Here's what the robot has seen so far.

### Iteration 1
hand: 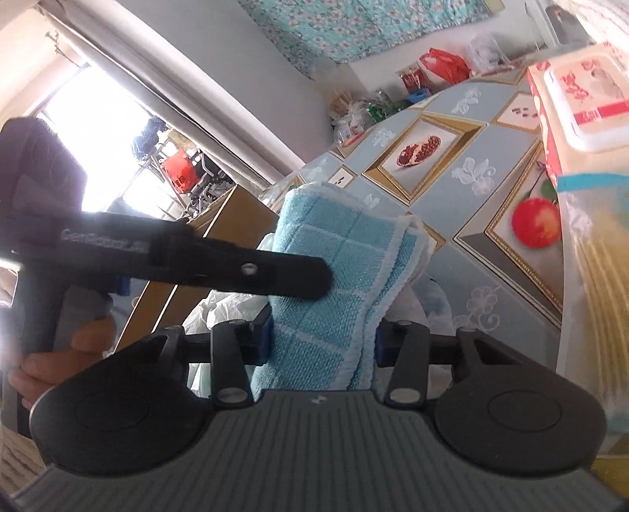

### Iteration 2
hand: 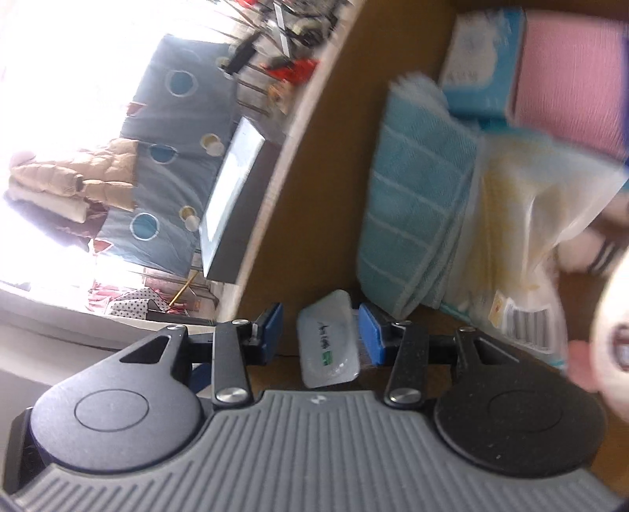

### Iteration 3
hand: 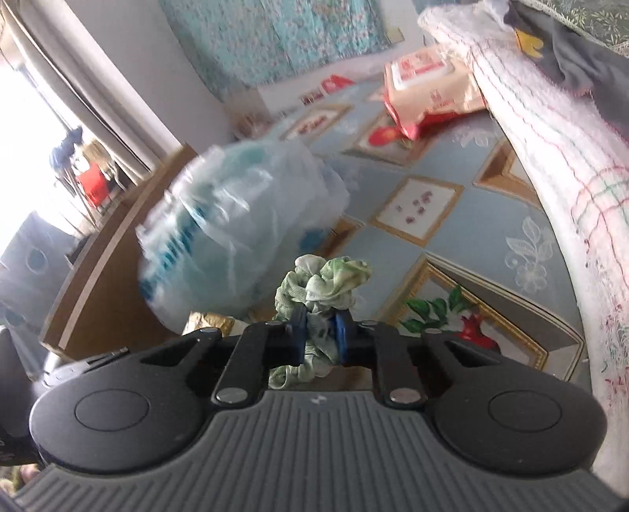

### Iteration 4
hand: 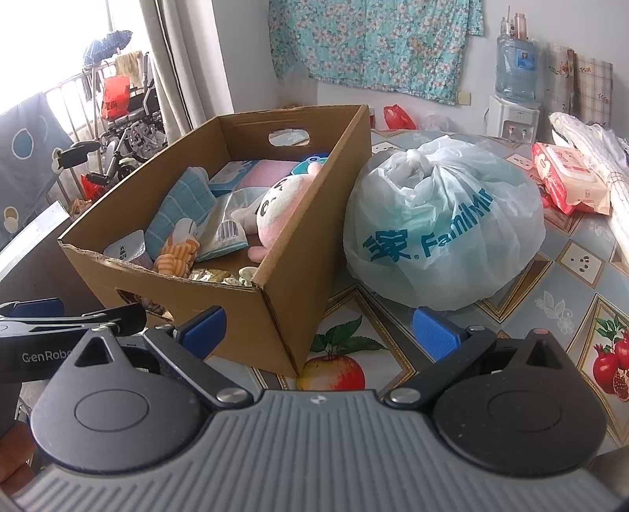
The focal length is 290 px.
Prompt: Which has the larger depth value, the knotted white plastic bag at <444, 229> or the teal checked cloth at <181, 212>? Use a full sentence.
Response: Ranking the knotted white plastic bag at <444, 229> and the teal checked cloth at <181, 212> by depth, the farther comes out as the teal checked cloth.

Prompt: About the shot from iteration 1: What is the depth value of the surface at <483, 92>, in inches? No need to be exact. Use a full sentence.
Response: Looking through the camera, the surface at <483, 92> is about 12 in away.

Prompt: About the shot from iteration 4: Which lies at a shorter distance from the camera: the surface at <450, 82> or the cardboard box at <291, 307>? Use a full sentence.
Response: Of the surface at <450, 82> and the cardboard box at <291, 307>, the camera is closer to the cardboard box at <291, 307>.

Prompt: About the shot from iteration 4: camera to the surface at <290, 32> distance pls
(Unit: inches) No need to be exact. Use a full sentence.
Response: The camera depth at the surface at <290, 32> is 64 in.

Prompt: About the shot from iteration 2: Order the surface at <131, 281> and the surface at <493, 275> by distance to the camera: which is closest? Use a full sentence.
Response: For the surface at <131, 281> versus the surface at <493, 275>, closer to the camera is the surface at <493, 275>.

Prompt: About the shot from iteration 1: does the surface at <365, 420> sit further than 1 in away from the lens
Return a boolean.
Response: True

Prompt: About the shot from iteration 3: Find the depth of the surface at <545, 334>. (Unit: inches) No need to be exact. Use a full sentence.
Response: The depth of the surface at <545, 334> is 5 in.

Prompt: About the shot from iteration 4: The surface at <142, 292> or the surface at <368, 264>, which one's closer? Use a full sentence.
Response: The nearer to the camera, of the surface at <368, 264> and the surface at <142, 292>, is the surface at <142, 292>.

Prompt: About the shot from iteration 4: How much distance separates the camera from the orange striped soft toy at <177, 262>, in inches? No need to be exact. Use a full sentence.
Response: The orange striped soft toy at <177, 262> sits 12 in from the camera.

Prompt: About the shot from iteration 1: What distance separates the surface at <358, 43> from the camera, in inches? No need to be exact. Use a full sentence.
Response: The surface at <358, 43> has a depth from the camera of 57 in.

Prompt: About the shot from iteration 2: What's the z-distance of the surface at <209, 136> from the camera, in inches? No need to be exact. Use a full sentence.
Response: The camera sees the surface at <209, 136> at a depth of 76 in.

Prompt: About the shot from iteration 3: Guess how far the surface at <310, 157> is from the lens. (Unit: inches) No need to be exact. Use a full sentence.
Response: Along the camera's viewing axis, the surface at <310, 157> is 12 in out.

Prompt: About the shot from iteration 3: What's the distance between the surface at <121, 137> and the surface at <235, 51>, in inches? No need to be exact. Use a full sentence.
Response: The vector from the surface at <121, 137> to the surface at <235, 51> has a length of 36 in.

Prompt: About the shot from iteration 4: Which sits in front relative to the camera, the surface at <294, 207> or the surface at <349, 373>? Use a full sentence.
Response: Between the surface at <294, 207> and the surface at <349, 373>, the one that comes first in depth is the surface at <349, 373>.

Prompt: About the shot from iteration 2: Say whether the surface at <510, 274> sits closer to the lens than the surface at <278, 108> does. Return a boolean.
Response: True

